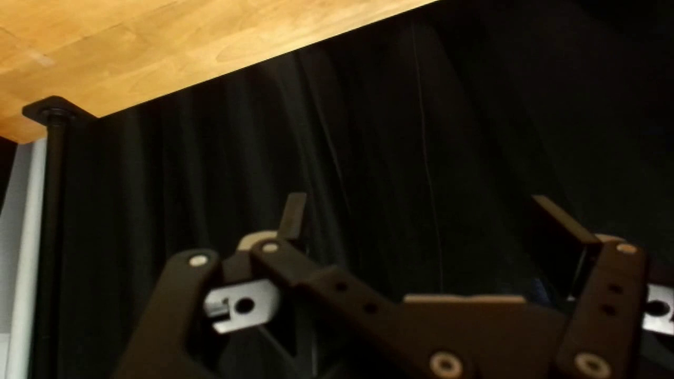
**From the camera, how far is the surface at [638, 166]?**
22.0 inches

**I'd like to know the distance between the surface at [225, 317] and the surface at [110, 296].**
26.6 inches

**please estimate depth for the surface at [503, 235]**
22.1 inches

**Say the depth of the surface at [110, 296].**
25.9 inches

**Quick one: depth of the surface at [385, 101]?**
26.6 inches

**Between the surface at [333, 157] and the surface at [225, 317], which is further from where the shot was taken?**
the surface at [333, 157]

**depth from camera for the surface at [430, 217]**
23.3 inches

